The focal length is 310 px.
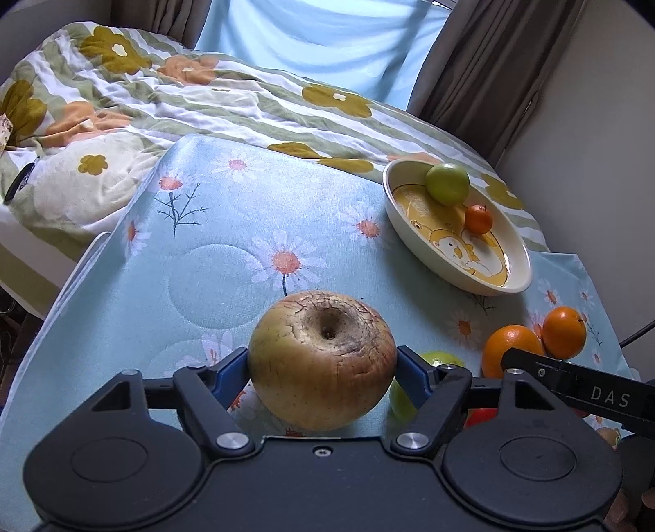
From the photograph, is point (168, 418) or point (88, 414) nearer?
point (88, 414)

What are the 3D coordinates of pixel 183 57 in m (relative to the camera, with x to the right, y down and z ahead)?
(-0.564, -0.919, 0.883)

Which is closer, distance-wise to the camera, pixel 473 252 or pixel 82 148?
pixel 473 252

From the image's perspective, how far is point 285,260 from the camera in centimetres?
23.1

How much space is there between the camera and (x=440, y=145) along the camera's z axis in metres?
1.038

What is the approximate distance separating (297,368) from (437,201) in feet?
1.018

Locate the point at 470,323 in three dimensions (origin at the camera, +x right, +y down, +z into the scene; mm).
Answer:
(136, 36, 255)

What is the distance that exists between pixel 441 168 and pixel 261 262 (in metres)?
0.247

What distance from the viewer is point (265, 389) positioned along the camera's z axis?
12.4cm

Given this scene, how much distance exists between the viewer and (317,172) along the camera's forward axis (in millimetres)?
320

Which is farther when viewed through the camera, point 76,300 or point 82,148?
point 82,148

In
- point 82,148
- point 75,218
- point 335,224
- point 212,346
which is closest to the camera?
point 212,346

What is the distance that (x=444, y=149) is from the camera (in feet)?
3.379

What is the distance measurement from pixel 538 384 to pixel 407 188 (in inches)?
12.11

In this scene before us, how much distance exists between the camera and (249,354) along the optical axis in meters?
0.132

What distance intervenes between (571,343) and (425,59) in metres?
1.454

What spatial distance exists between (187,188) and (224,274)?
0.103m

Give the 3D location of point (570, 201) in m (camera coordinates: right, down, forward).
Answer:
(0.971, -0.323, 0.869)

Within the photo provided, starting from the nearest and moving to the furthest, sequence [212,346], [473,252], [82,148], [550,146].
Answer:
[212,346]
[473,252]
[82,148]
[550,146]

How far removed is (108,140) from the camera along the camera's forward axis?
1.644ft

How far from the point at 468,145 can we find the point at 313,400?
1532mm

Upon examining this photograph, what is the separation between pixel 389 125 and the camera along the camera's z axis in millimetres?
970

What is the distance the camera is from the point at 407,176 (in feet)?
1.130
